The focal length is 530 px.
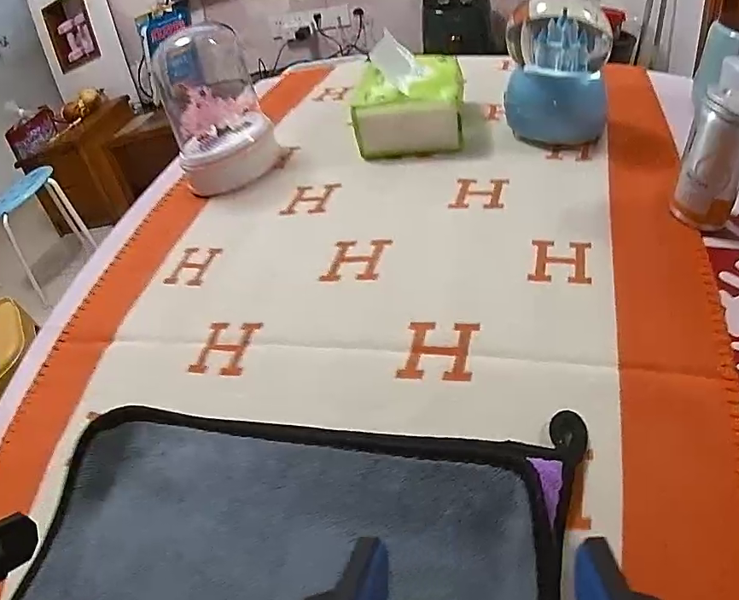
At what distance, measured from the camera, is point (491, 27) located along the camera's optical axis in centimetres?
160.0

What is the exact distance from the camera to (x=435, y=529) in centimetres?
22.0

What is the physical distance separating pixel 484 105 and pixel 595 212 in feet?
0.778

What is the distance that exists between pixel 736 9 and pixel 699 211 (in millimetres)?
1083

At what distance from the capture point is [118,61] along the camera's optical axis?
208.4 centimetres

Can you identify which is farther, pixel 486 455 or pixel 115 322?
pixel 115 322

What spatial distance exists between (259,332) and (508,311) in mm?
167

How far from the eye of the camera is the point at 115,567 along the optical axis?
23.7cm

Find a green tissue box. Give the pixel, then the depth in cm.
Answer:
(406, 108), 45.8 cm

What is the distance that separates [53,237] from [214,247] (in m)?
2.470

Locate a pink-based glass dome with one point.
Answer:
(214, 113)

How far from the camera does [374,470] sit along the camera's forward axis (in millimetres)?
252

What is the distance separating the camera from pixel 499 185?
0.432 meters

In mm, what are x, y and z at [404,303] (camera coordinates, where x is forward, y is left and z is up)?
(347, -23, -2)

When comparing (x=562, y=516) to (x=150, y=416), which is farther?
(x=150, y=416)

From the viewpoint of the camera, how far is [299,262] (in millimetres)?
403

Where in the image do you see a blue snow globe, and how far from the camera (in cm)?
(555,74), 43.1 cm

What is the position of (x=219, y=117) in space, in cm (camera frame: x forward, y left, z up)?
(50.1, 15.8, 19.0)

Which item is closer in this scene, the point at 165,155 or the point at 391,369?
the point at 391,369

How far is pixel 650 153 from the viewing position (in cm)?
44.7
